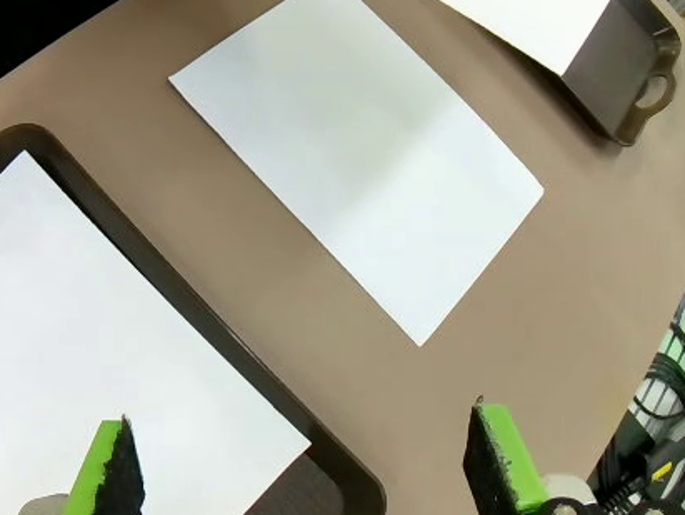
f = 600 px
Which is closer: the point at x=72, y=417, the point at x=450, y=207? -> point at x=72, y=417
Distance of the point at x=340, y=230 from the lens? Measure in centimeters. Number only. -> 48.0
Find the distance between the point at x=52, y=429 and the camera. Measure in centimeters. Number only. -> 36.2
What depth does the camera see the point at x=500, y=277 at? Measure in centimeters. Number only. -> 52.4
How much distance separates the camera from the point at x=240, y=369? Measure in centimeters. Number only. -> 41.2
Along the viewing direction, how far away is the point at x=340, y=302? Measure in centimeters. Number only. -> 46.4
I want to know how far the point at x=450, y=207 is from the point at x=500, y=277. Measure in centimeters. Number only. -> 7.6
